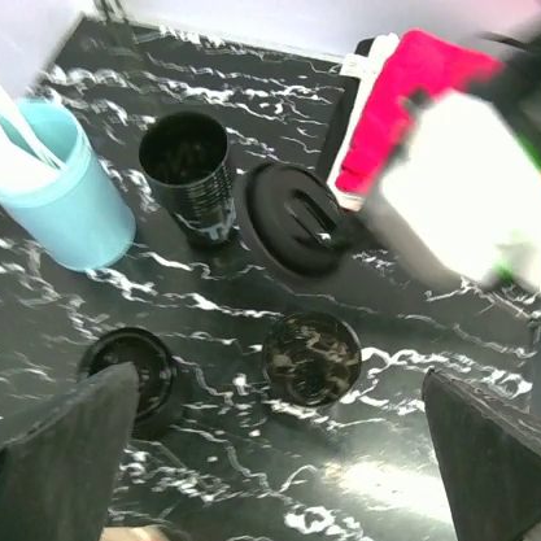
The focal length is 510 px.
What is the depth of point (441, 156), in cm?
15.6
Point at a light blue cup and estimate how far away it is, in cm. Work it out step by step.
Pixel: (78, 214)
Endpoints: (23, 226), (95, 155)
Size in pixels = √((95 − 23)² + (226 − 155)²) = 101 px
Actual size ≈ 10.2 cm
Depth = focal length × actual size ÷ size in pixels = 510 × 10.2 ÷ 101 = 51.5 cm
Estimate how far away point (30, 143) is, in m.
0.50
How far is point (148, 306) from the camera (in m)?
0.57
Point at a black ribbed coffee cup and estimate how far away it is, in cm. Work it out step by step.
Pixel: (184, 149)
Endpoints: (177, 114), (201, 245)
Size in pixels = √((201 − 177)² + (245 − 114)²) = 133 px
Actual size ≈ 14.1 cm
Depth = focal length × actual size ÷ size in pixels = 510 × 14.1 ÷ 133 = 54.1 cm
